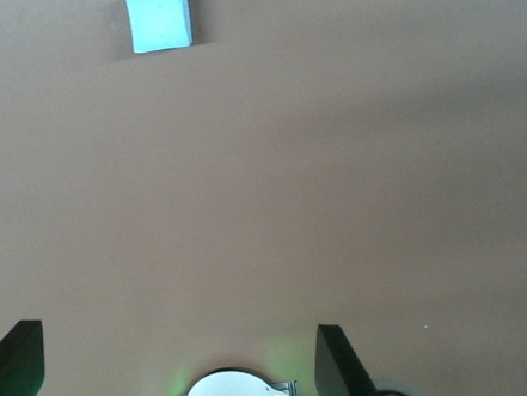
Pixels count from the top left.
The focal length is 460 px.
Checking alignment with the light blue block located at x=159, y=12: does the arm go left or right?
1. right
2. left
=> 2. left
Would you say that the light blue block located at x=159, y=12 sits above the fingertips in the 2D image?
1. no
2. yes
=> 2. yes
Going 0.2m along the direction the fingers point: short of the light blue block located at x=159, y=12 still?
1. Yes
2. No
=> 1. Yes
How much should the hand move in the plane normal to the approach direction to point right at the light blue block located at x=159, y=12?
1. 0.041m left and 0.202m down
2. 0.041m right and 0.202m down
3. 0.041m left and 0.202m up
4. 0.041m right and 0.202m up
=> 3. 0.041m left and 0.202m up
